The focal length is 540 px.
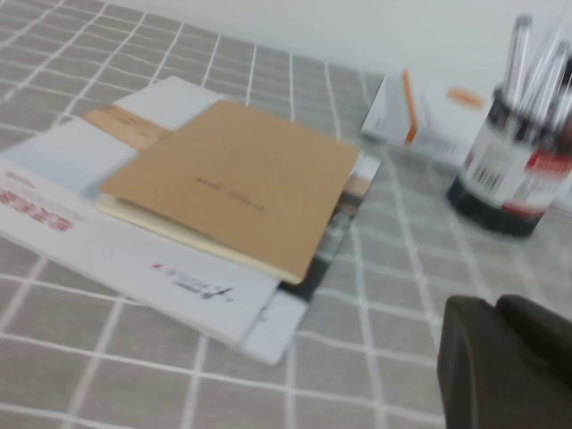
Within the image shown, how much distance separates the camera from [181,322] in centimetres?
29.3

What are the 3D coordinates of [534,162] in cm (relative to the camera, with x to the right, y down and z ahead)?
(19.6, -4.6, 42.2)

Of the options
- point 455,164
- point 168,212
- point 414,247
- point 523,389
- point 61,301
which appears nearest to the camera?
point 523,389

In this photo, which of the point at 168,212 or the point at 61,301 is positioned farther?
the point at 168,212

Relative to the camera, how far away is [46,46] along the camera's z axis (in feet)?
1.748

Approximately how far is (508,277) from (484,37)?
417 millimetres

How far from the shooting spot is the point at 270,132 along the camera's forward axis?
47.4 centimetres

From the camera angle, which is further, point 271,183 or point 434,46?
point 434,46

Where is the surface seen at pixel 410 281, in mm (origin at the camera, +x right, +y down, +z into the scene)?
(91, 42, 380)

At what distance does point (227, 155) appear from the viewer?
0.421 m

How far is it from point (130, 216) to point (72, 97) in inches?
6.94

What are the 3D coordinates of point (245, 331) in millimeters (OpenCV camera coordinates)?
(-19, 60, 297)

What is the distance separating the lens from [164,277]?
0.314 meters

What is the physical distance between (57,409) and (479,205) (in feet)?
1.161

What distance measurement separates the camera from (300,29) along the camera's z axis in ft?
2.343

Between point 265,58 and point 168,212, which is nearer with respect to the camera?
point 168,212

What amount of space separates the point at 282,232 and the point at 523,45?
0.808 feet

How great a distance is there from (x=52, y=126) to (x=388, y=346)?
294 millimetres

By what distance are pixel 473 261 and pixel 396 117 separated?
0.246 meters

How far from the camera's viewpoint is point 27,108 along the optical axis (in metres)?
0.427

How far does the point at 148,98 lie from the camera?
491mm

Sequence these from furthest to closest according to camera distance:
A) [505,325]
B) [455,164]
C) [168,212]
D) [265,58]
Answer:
[265,58], [455,164], [168,212], [505,325]

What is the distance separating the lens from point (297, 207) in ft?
1.275
